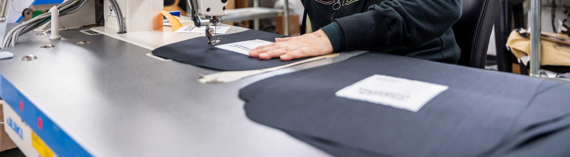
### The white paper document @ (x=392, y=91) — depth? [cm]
About 97.4 centimetres from the camera.

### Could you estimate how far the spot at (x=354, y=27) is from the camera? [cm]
It's roughly 129.2 centimetres from the lens.

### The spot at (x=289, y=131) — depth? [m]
Estimated at 0.836 metres.

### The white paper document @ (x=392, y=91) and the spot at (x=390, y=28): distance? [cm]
I get 37.3 centimetres.

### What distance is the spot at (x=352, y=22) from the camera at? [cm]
Estimated at 130.1 centimetres.

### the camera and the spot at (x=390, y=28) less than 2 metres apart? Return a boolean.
true

